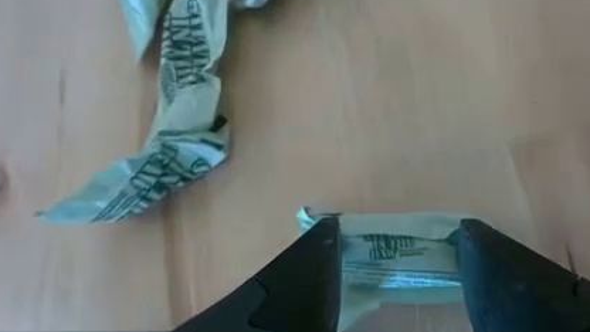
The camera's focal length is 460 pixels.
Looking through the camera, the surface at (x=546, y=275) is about 7 cm away.
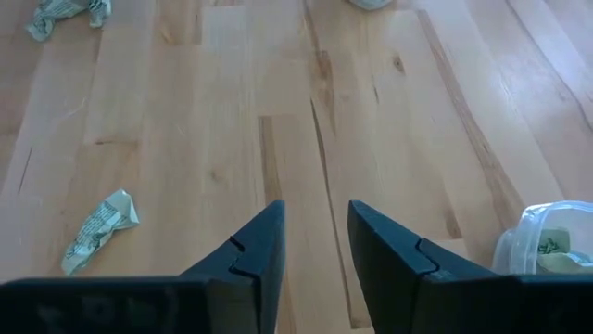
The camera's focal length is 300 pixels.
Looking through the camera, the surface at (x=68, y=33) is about 26 cm away.
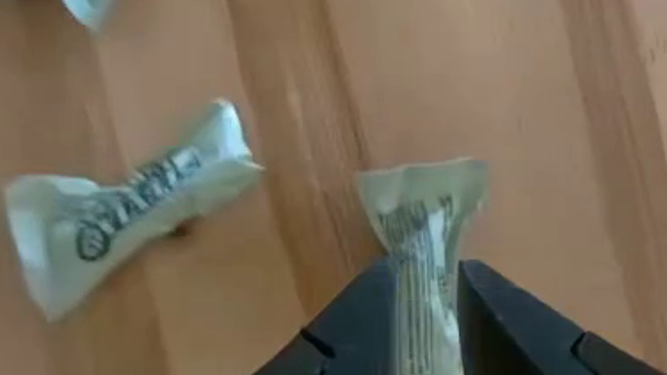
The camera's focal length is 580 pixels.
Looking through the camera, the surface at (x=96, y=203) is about 13 cm away.
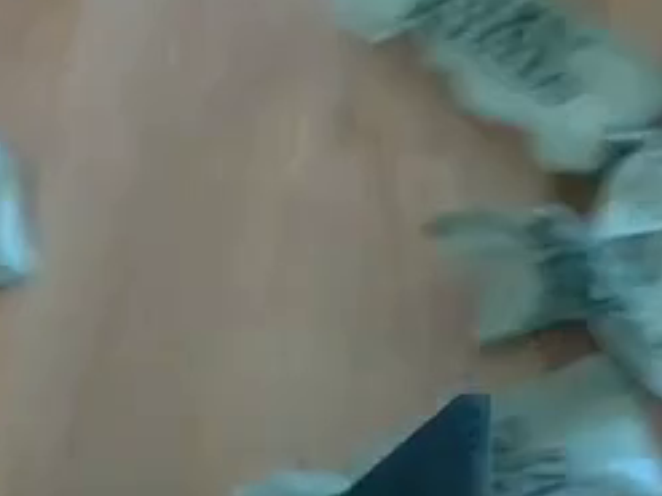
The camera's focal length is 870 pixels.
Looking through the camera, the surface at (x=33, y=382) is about 15 cm away.
